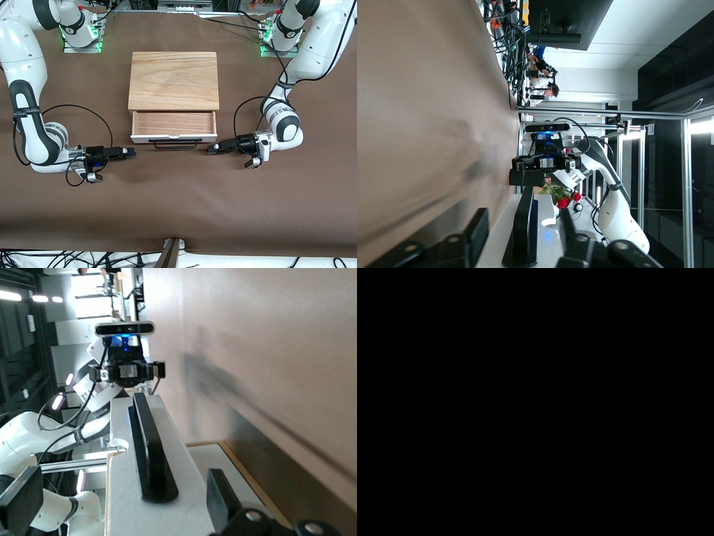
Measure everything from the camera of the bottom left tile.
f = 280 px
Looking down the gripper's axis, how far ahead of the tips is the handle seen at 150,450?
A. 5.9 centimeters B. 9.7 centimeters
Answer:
B.
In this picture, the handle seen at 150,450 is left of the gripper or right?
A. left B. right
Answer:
B.
